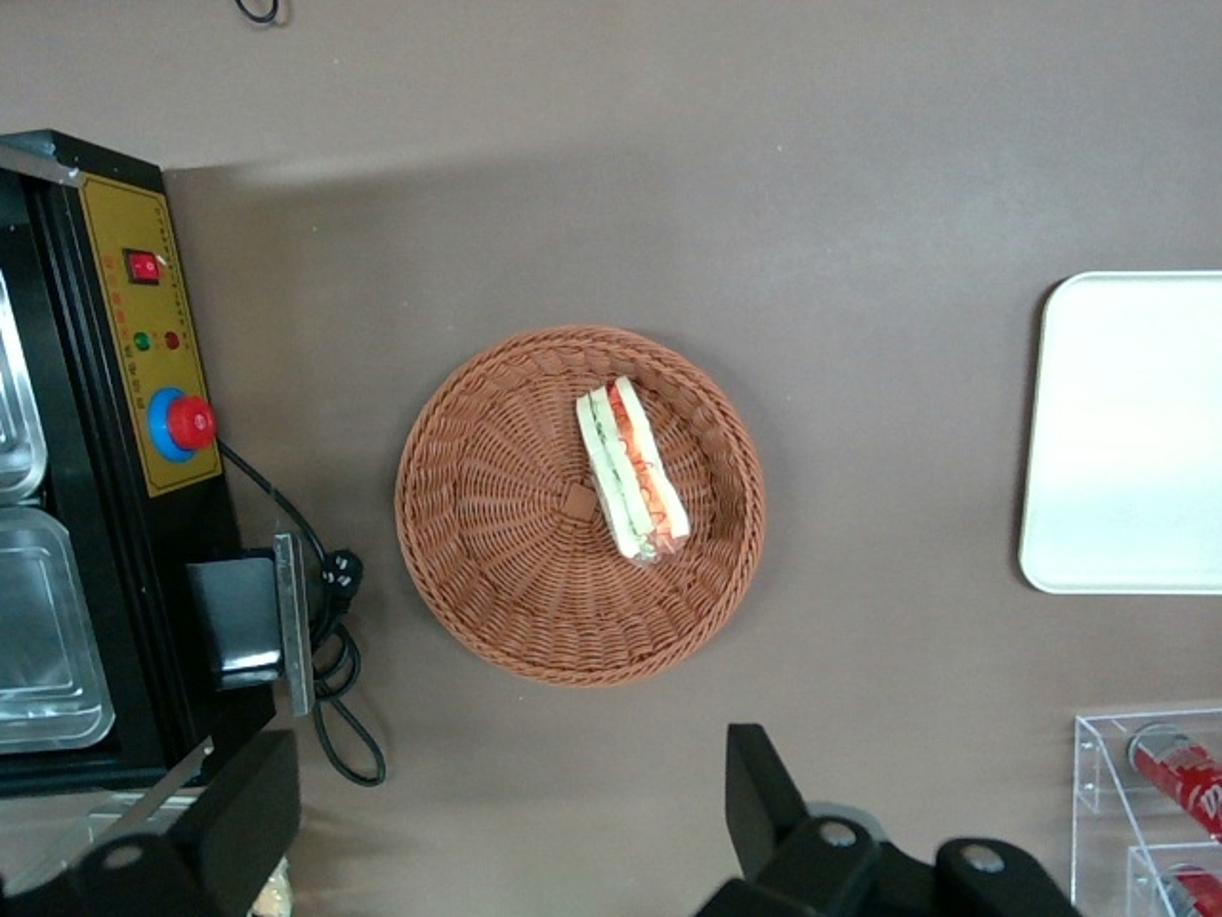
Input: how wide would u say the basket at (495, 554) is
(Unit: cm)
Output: around 29.0 cm
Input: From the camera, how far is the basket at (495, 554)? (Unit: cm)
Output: around 62.3 cm
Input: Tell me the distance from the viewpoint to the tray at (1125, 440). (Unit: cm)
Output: around 60.0 cm
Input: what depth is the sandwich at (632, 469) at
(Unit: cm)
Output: around 53.8 cm
